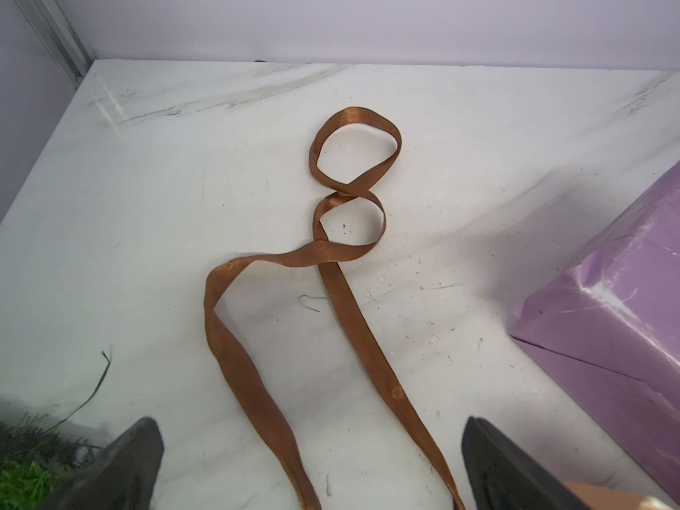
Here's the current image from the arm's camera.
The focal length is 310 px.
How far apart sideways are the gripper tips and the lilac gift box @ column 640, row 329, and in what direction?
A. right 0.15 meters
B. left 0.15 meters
A.
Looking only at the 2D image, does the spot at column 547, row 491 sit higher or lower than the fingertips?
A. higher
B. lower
B.
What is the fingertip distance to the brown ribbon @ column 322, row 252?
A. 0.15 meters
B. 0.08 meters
A.
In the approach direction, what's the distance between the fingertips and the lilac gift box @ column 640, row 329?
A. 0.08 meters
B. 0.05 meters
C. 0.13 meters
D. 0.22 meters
B.
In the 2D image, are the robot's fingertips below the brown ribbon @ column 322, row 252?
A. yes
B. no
A.
